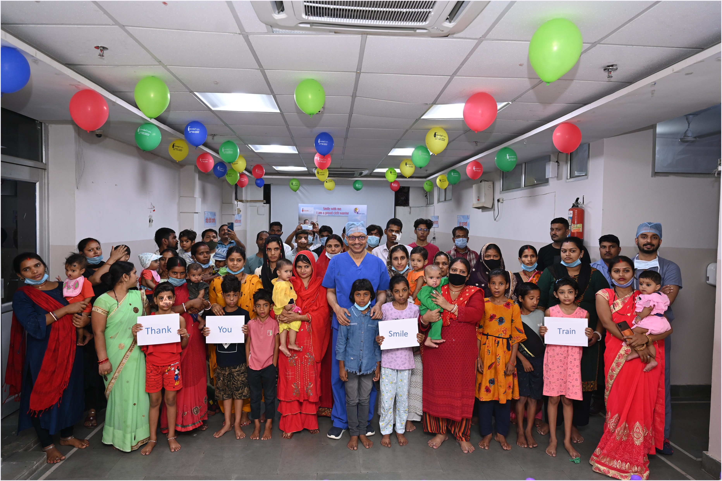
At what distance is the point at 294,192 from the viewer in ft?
39.9

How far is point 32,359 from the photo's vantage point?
105 inches

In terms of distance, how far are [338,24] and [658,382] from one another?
3097mm

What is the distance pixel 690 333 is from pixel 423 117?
3.62m

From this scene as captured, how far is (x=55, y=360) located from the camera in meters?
2.72

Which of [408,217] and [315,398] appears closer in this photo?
[315,398]

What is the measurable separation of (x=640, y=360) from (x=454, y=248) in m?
2.60

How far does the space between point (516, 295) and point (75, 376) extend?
3.36 metres

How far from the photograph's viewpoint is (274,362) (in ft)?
9.88

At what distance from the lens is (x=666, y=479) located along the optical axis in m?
2.62

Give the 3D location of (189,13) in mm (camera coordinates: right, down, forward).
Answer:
(-1006, -1326, 2355)

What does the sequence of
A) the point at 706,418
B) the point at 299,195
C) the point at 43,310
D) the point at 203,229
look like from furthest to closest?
the point at 299,195
the point at 203,229
the point at 706,418
the point at 43,310

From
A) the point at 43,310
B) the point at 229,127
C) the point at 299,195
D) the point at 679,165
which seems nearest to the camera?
the point at 43,310

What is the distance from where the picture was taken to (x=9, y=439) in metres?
2.92

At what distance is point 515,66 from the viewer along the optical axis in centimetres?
307

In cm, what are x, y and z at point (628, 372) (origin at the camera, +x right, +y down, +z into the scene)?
(176, 87, 264)

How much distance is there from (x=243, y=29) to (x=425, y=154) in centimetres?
348

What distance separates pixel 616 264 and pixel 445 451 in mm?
1784

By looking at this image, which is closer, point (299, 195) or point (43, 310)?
point (43, 310)

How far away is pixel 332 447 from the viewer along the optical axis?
9.50 feet

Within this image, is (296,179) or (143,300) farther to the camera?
(296,179)

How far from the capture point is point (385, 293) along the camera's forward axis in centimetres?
299

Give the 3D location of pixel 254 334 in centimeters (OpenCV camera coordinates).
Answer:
(-79, 70, 301)
